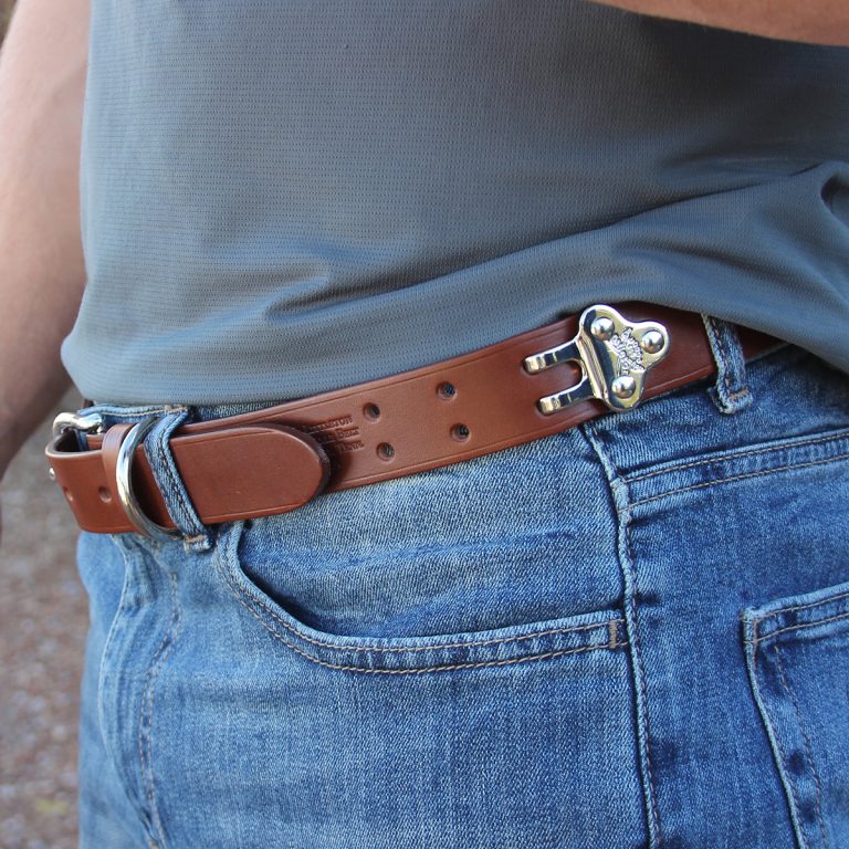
### Tell me how far into the scene pixel column 464, row 413 sits, measured from the camera. (in centimetres) Round it.
58

### distance from camera to the nickel belt buckle located at column 605, row 359 (centimetres)? Round it.
57

### Along the viewing direction, how far away is the brown leather belt located at column 395, row 419 (centimetres)? Round it.
59

### For this photo, is pixel column 619, row 144 or pixel column 102, row 589 closer to the camera?
pixel column 619, row 144

### Determine whether pixel column 356, row 628 is located at a distance greater than 100 cm from the camera.
No.

